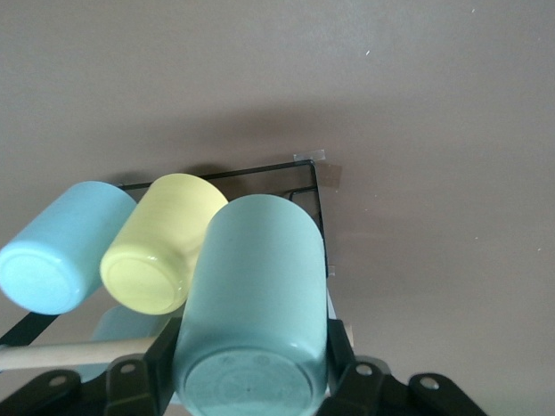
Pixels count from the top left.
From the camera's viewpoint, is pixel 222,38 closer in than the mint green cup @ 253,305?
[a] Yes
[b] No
[b]
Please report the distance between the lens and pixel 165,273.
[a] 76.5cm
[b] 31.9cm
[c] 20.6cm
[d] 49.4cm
[c]
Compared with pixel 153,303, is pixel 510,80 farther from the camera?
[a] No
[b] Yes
[b]
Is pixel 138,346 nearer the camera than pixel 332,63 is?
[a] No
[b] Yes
[b]
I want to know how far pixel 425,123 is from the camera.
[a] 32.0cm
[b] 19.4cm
[a]
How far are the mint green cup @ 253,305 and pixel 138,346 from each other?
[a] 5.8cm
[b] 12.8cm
[b]
